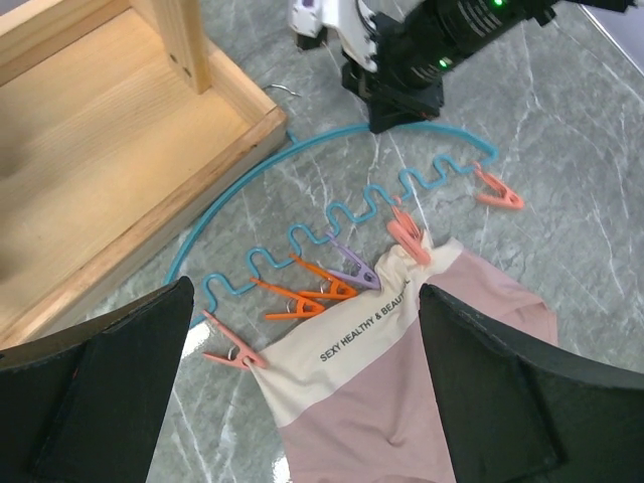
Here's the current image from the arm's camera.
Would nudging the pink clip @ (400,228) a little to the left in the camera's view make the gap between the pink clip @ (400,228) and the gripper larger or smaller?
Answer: smaller
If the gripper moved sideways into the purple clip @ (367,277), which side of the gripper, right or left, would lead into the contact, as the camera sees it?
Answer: right
